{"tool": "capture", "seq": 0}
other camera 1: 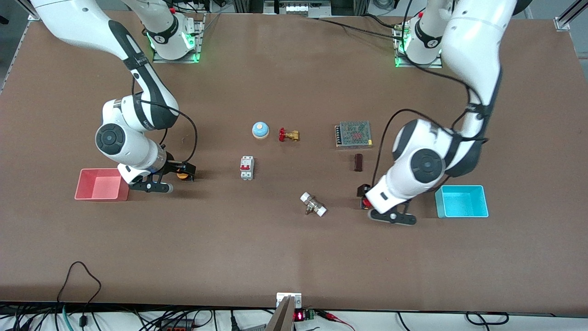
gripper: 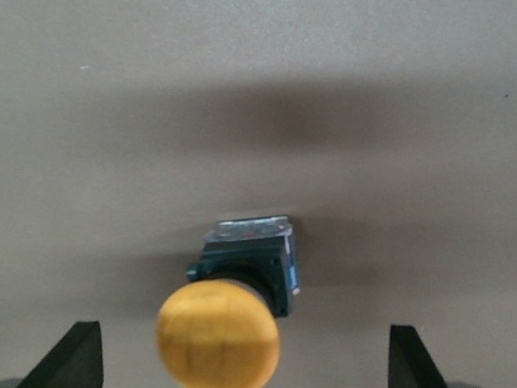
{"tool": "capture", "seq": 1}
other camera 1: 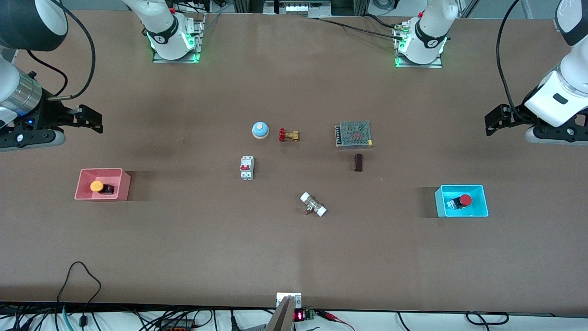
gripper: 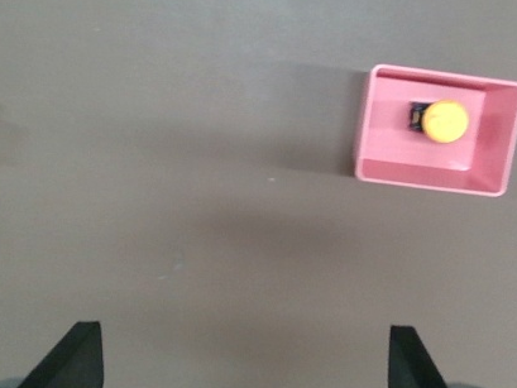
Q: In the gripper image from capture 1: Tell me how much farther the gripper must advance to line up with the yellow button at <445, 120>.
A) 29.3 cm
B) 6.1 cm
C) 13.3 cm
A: A)
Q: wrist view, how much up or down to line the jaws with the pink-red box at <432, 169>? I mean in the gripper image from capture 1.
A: Up 0.7 cm
